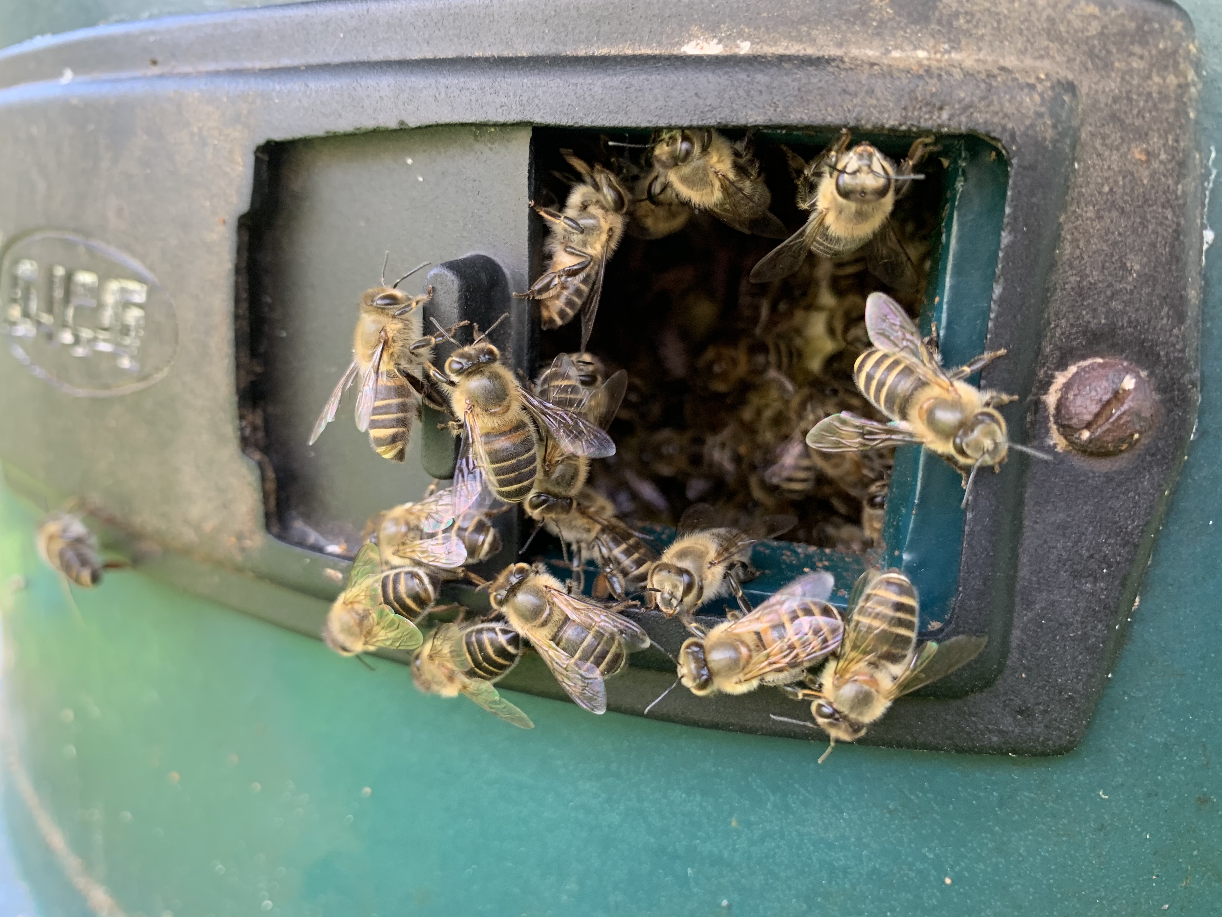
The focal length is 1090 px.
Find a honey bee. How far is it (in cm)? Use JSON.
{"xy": [919, 400], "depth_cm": 7.4}
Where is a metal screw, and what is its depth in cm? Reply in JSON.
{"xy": [1103, 406], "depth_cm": 7.0}
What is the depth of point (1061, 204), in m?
0.068
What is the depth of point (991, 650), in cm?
7.3
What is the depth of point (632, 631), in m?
0.078
